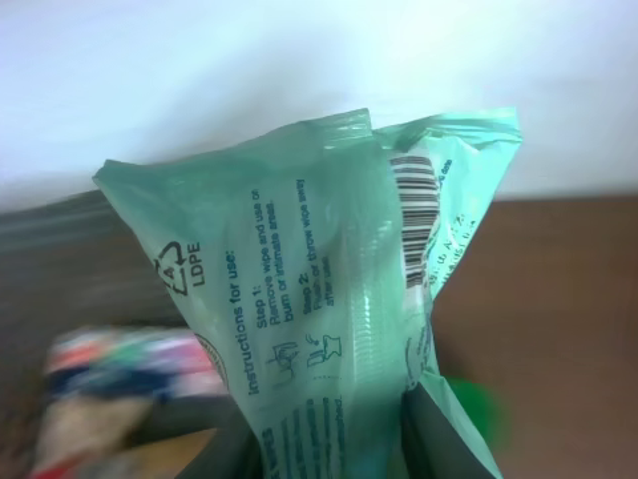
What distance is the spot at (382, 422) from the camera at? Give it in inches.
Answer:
It's roughly 3.1 inches from the lens.
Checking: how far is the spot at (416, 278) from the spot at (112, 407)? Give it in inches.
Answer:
The distance is about 21.0 inches.
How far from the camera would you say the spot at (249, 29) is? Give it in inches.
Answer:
The spot at (249, 29) sits about 15.4 inches away.
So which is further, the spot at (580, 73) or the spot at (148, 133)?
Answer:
The spot at (148, 133) is deeper.
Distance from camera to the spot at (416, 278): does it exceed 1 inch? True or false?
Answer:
True.
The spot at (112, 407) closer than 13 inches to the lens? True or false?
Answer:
False.
